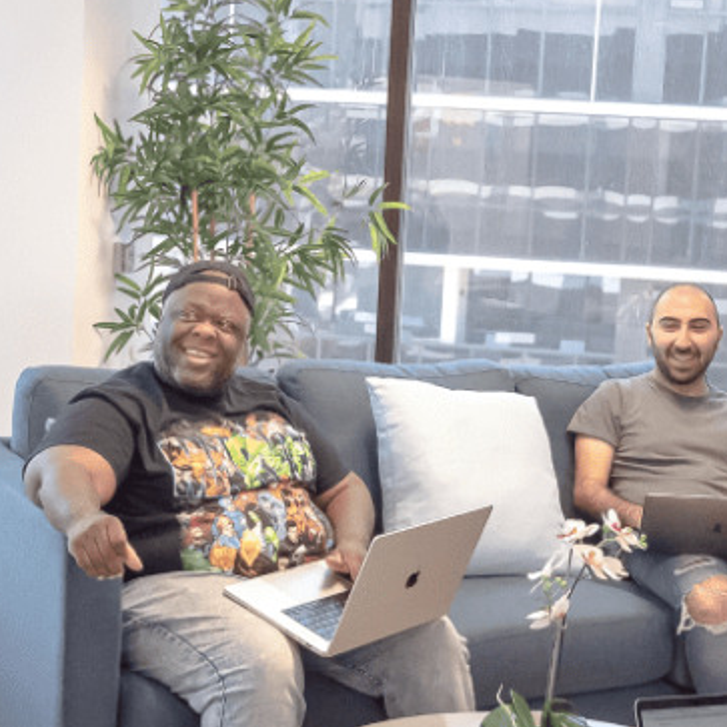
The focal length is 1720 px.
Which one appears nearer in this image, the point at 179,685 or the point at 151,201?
the point at 179,685

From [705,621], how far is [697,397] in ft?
2.32

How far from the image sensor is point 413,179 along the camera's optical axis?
202 inches

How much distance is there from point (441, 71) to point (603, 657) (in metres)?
2.16

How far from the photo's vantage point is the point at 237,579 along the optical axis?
3111mm

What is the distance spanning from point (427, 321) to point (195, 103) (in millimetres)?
1205

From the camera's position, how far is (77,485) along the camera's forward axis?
9.63 feet

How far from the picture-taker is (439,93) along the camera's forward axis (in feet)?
16.7

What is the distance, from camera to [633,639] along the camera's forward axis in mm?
3557

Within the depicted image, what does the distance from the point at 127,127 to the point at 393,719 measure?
2.15 meters

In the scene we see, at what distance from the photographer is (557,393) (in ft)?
13.6

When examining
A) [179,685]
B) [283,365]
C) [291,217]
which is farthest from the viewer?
[291,217]

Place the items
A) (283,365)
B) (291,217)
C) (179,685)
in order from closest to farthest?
(179,685) < (283,365) < (291,217)

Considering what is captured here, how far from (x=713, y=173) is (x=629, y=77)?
1.21 ft

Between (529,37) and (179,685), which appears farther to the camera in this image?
(529,37)

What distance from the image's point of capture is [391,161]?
16.5 feet

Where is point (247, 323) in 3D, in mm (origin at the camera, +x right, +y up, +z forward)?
(-224, 77, 3321)

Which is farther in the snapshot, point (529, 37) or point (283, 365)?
point (529, 37)

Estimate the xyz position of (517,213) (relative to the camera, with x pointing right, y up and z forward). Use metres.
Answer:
(0.45, 0.44, 5.09)

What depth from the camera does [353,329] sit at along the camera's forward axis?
16.9ft

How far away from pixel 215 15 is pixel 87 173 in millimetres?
884

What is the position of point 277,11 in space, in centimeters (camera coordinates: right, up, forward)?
(-22, 90, 444)

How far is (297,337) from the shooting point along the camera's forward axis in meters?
5.20
